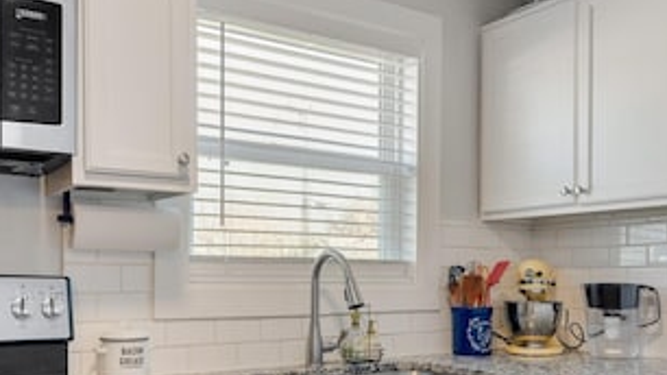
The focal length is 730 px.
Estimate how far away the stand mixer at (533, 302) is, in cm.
269.1
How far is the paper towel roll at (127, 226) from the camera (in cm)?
191.6
